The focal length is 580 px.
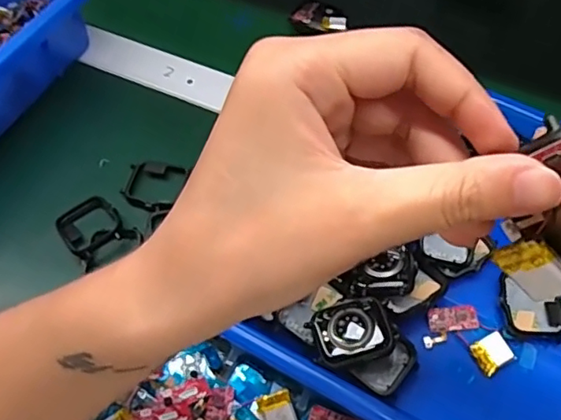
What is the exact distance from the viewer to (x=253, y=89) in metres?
0.152

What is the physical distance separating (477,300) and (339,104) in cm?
22.7

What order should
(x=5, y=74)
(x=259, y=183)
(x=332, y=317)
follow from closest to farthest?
1. (x=259, y=183)
2. (x=332, y=317)
3. (x=5, y=74)

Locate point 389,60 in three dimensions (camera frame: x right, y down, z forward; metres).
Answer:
(0.029, -0.040, 0.154)

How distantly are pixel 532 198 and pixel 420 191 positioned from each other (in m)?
0.029

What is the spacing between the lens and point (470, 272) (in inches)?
13.53

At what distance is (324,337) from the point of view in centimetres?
31.1

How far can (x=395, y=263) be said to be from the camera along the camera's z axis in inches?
13.23

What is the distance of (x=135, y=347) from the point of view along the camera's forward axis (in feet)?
0.595

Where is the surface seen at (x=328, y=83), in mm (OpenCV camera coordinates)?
(13, -34, 153)

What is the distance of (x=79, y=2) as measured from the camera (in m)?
0.461

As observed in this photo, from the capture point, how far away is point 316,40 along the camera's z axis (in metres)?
0.151

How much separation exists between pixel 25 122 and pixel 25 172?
0.187 ft

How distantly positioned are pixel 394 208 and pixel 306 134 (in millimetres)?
30

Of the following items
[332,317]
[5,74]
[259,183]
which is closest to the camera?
[259,183]

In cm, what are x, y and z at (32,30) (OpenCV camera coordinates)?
(-17.7, -12.9, 42.6)

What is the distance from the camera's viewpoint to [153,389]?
1.103 feet

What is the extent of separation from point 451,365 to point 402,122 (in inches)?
7.92

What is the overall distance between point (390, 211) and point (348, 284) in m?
0.198

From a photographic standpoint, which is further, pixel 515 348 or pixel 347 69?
pixel 515 348

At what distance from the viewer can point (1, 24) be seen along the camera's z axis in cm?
47.8

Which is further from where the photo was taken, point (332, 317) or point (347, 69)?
point (332, 317)

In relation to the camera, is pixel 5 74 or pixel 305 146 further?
pixel 5 74
